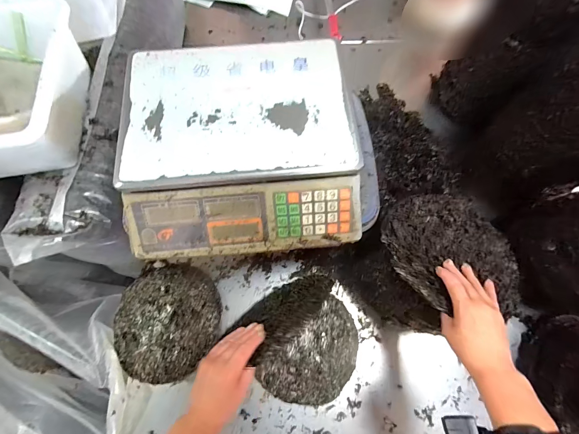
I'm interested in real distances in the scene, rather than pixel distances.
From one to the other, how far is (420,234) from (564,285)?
0.26 metres

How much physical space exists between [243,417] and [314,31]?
98.0 centimetres

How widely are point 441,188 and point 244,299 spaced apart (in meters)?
0.49

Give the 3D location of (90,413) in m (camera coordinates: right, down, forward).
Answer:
(-0.544, 0.537, 0.794)

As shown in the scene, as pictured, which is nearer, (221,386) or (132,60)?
(221,386)

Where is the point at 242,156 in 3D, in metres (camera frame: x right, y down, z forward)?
(-0.062, -0.080, 0.383)

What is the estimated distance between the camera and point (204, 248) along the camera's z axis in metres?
0.42

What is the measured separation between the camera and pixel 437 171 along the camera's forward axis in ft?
2.11

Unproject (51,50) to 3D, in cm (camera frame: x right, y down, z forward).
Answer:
(-36.6, -25.6, 44.7)

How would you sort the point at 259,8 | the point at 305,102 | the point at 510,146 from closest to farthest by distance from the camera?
the point at 305,102 → the point at 510,146 → the point at 259,8

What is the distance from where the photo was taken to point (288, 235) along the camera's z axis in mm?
419

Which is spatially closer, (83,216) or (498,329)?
(498,329)

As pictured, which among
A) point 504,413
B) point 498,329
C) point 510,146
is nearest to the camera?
point 504,413

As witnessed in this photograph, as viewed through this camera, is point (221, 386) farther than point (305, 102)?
No

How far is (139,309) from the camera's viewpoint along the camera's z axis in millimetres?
555

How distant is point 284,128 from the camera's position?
39.8 cm

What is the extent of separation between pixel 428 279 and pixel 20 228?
60.3 centimetres

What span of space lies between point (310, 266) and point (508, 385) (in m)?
0.35

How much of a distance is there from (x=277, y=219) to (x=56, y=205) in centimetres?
35.2

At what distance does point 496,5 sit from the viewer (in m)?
0.55

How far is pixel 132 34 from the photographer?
63.4 cm

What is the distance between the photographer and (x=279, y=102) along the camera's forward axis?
41.2cm

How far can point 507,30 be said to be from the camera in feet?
1.79
